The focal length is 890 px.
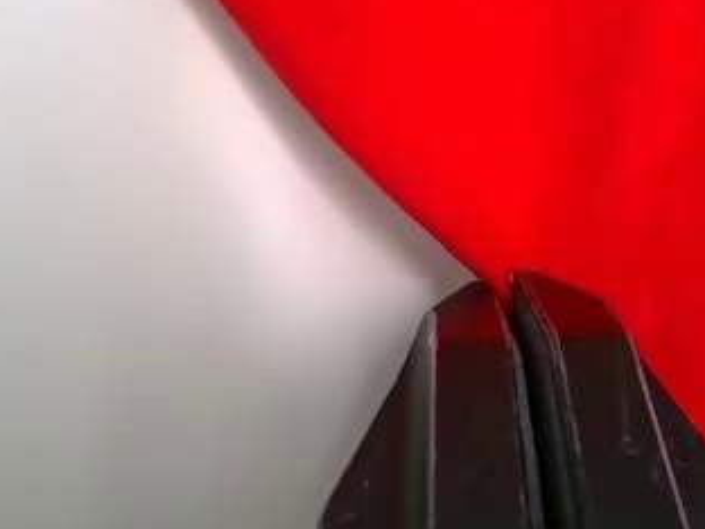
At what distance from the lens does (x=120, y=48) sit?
10.3 centimetres

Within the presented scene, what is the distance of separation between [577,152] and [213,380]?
0.151ft

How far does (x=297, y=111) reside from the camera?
0.100 m

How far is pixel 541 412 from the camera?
2.66 inches

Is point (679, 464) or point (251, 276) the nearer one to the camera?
point (679, 464)

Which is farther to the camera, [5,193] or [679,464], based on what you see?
[5,193]

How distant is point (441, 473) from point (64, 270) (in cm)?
5.1

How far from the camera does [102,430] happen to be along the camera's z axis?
92 mm

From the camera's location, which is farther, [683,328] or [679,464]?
[683,328]

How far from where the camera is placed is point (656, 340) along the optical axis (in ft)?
0.296

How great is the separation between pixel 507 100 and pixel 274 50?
2.7cm

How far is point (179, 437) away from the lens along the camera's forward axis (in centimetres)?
9.2

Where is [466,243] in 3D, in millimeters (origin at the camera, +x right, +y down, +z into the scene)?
(12, -2, 93)

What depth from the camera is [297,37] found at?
0.329 feet

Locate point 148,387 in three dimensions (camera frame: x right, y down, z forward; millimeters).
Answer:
(-21, 12, 94)

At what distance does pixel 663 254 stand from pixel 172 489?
0.185ft

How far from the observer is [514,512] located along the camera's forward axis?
6.0cm

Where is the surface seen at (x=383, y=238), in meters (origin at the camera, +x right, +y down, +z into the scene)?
(0.004, -0.003, 0.098)

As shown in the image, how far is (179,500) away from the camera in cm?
9.1

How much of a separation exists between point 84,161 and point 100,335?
1.9cm
